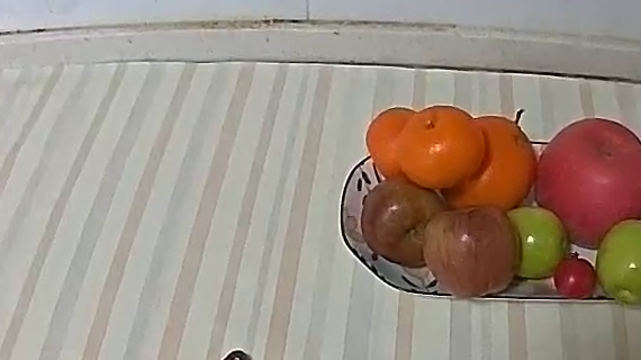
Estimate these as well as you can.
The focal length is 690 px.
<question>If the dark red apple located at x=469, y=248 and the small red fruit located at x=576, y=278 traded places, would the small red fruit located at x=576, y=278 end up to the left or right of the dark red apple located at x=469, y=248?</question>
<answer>left</answer>
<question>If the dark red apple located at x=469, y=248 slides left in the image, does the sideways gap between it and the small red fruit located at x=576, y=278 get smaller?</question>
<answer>no</answer>
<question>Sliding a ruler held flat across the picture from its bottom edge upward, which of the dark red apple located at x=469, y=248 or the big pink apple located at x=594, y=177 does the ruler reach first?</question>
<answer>the dark red apple</answer>
